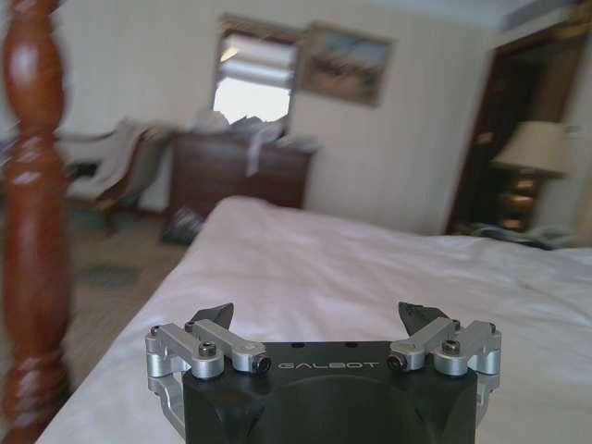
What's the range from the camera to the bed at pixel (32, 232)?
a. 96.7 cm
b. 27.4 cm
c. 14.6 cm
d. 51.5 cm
d
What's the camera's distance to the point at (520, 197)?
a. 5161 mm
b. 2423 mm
b
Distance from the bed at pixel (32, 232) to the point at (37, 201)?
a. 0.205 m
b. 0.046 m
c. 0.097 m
b
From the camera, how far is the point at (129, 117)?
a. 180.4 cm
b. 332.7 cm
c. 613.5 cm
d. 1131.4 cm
b
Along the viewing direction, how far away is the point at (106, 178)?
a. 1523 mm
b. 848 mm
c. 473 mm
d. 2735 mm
d
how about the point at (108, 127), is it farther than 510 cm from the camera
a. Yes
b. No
b
